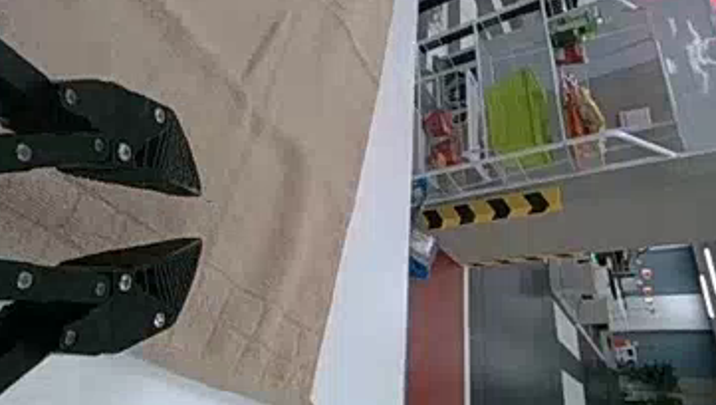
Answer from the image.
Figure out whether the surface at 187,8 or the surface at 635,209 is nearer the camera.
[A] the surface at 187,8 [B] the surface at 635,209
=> [A] the surface at 187,8
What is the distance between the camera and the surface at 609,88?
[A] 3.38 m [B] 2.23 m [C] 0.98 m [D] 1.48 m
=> [B] 2.23 m
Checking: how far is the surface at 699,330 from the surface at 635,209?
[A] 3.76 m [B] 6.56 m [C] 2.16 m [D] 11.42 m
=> [D] 11.42 m
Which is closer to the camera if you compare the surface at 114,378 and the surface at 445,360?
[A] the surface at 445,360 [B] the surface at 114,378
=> [B] the surface at 114,378
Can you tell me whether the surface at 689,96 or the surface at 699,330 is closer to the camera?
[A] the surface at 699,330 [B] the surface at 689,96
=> [B] the surface at 689,96
